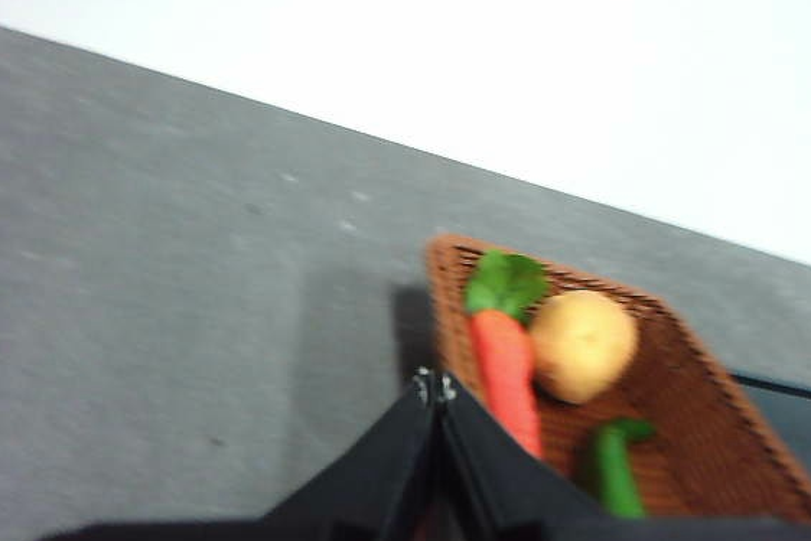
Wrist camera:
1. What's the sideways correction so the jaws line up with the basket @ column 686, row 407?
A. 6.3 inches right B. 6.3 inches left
A
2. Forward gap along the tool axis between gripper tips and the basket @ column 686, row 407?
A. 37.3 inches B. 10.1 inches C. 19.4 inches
B
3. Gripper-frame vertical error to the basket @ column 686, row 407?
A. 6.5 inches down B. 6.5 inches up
A
